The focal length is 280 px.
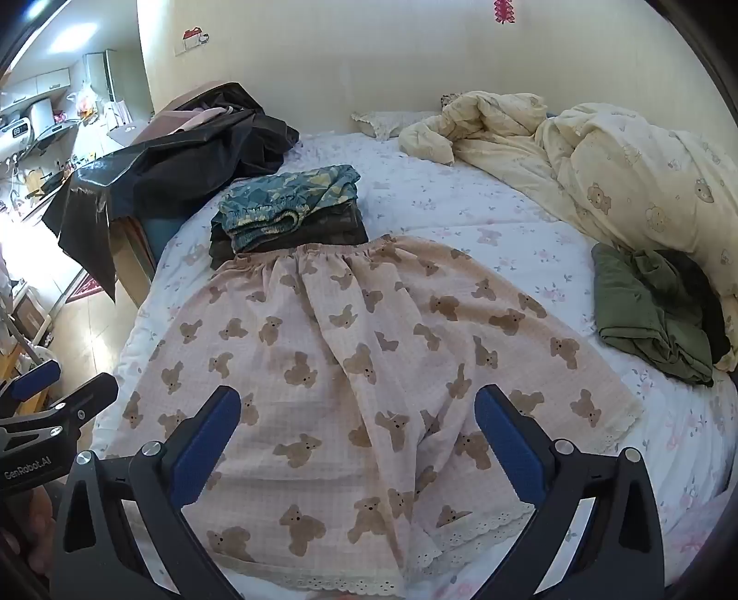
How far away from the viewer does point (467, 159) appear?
0.836m

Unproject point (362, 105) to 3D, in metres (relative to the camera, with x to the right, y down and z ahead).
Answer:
(0.019, -1.084, 1.261)

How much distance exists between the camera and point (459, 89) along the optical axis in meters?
1.174

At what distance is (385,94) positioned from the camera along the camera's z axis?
1.214 metres

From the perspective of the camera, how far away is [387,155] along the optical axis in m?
0.939

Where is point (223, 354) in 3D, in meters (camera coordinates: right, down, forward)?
(-0.175, 0.063, 0.334)

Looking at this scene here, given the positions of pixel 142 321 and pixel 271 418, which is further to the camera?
pixel 142 321

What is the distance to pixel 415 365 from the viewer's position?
0.309 meters

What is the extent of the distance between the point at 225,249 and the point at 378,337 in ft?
1.063

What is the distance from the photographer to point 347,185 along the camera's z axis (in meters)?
0.477

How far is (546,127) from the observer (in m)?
0.613

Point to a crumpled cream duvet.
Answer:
(600, 162)

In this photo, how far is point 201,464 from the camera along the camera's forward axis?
0.068 m

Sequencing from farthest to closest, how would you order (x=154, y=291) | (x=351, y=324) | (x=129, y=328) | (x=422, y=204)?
(x=129, y=328) > (x=422, y=204) > (x=154, y=291) > (x=351, y=324)

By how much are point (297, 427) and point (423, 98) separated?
1647mm

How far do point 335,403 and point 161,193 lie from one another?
0.579 metres

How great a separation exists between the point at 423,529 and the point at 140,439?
32.3 cm

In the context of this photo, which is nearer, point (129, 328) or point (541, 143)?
point (541, 143)
